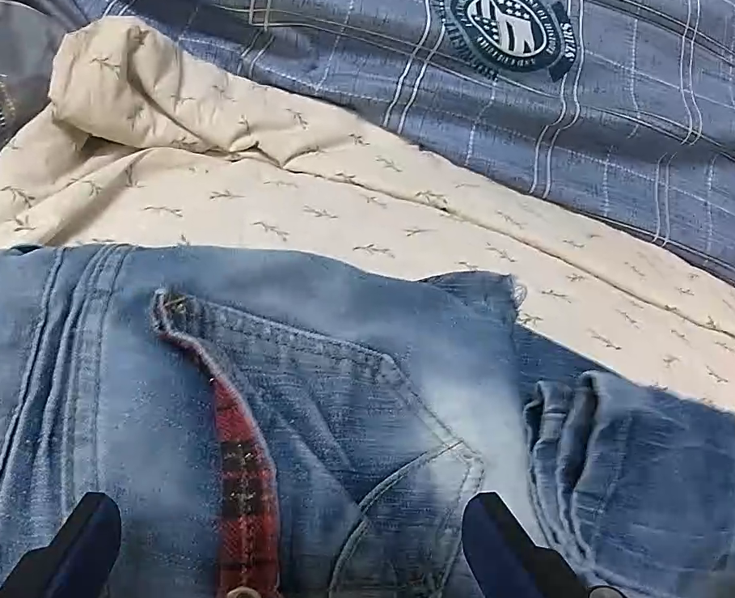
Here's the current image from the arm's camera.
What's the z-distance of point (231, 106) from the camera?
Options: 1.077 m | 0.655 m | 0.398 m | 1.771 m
0.398 m
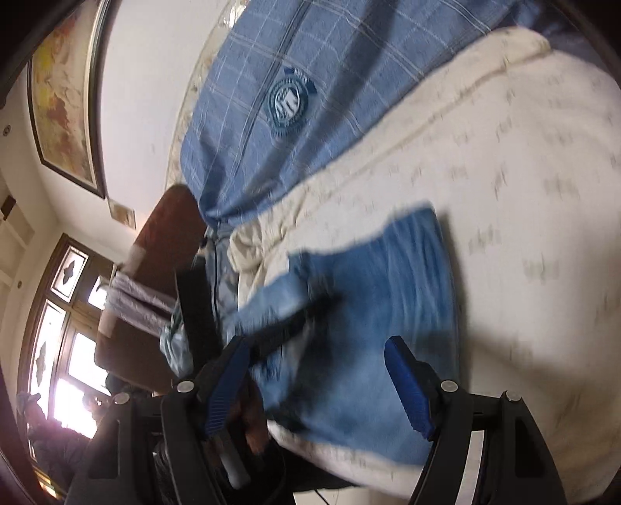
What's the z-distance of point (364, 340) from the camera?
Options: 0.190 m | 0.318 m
0.190 m
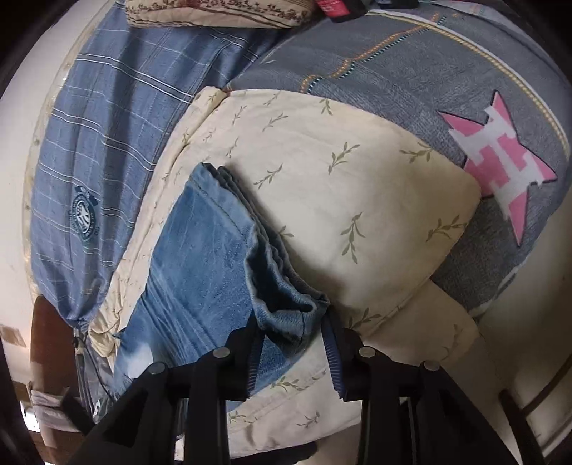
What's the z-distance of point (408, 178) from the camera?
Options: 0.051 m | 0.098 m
0.098 m
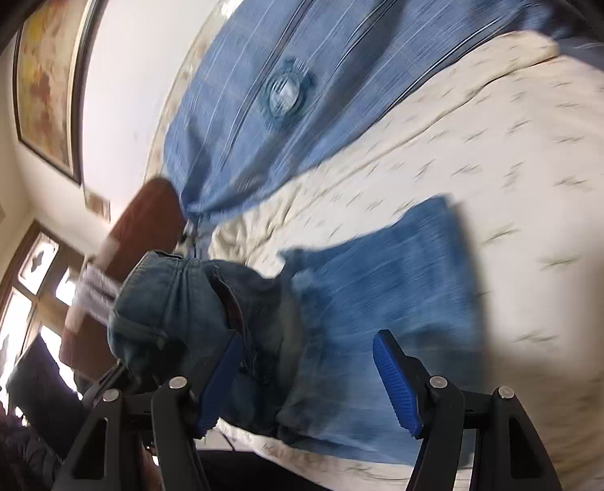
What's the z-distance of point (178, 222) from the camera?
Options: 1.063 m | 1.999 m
1.063 m
